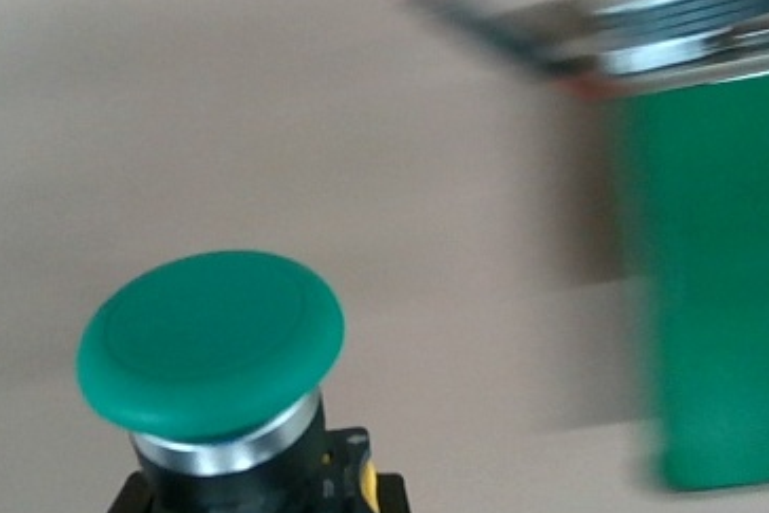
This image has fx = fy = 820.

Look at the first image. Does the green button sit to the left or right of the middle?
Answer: left
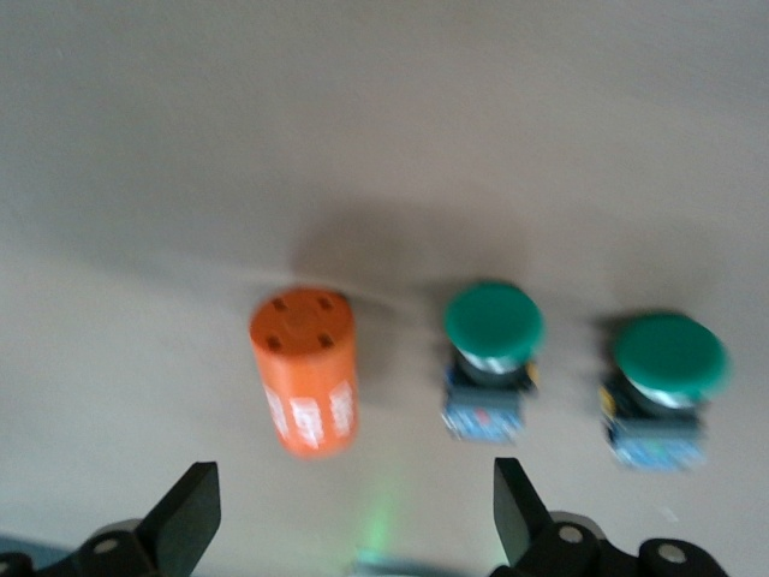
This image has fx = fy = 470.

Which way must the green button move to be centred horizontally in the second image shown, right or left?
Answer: left
